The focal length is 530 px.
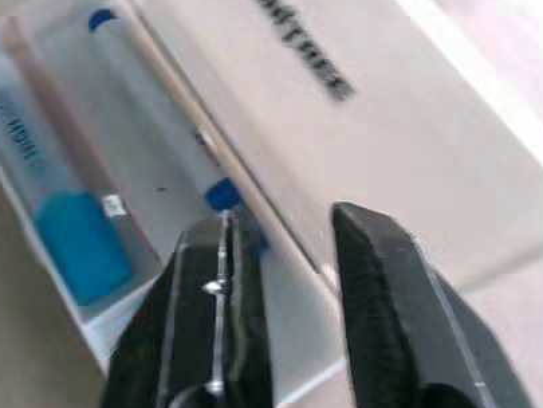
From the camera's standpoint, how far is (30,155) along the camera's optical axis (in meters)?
0.22

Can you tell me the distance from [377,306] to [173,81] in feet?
0.59

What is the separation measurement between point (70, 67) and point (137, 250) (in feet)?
0.30

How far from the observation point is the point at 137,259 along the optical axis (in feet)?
0.68

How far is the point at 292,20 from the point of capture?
161mm

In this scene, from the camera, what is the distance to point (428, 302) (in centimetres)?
7.0

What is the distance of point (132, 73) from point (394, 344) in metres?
0.20

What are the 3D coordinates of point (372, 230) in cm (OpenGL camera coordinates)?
(1.5, -0.4, -8.2)

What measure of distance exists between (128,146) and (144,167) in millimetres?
12

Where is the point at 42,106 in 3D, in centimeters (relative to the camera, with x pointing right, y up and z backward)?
(-10.2, 4.3, -22.4)

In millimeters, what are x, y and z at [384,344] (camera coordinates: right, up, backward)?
(14, -18, -69)

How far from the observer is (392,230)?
0.08 meters

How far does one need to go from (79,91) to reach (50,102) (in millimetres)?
14

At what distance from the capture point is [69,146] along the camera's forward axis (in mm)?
220

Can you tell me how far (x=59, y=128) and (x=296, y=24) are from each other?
0.12 metres

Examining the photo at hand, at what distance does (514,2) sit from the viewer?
0.867ft

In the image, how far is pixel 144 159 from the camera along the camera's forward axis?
219mm

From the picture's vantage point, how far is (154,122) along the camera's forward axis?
22.4 centimetres
